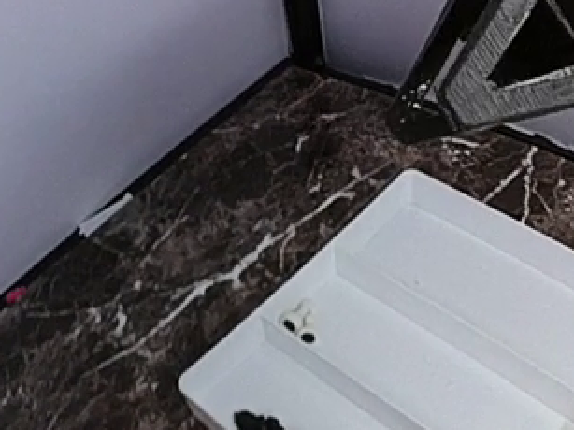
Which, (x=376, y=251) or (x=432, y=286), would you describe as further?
(x=376, y=251)

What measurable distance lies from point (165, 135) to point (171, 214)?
0.389ft

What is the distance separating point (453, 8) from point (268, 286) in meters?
0.30

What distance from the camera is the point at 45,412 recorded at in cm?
43.7

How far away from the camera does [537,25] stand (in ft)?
0.68

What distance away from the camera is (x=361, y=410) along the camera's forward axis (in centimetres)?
41.7

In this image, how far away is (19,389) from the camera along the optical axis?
0.45 metres

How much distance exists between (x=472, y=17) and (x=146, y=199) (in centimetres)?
40.4

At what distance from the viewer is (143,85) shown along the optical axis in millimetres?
605

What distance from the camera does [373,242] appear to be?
1.709ft

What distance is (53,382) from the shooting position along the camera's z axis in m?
0.46

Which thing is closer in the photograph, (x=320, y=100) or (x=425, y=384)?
(x=425, y=384)

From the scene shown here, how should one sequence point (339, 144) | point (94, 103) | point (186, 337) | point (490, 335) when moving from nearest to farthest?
1. point (490, 335)
2. point (186, 337)
3. point (94, 103)
4. point (339, 144)

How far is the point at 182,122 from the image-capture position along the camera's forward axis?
2.203ft

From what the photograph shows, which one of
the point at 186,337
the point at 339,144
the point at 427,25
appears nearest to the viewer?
the point at 186,337

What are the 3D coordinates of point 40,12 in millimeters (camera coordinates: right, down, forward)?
(-197, -169, 481)

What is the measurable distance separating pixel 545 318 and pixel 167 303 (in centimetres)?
29.4

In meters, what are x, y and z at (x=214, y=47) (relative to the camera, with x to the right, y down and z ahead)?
(-0.075, -0.179, 0.671)

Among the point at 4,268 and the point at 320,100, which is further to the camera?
the point at 320,100

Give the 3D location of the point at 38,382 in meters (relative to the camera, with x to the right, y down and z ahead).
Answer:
(-0.189, 0.129, 0.456)

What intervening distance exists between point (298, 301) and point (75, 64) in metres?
0.28

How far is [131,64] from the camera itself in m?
0.58

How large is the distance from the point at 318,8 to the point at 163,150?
266 millimetres
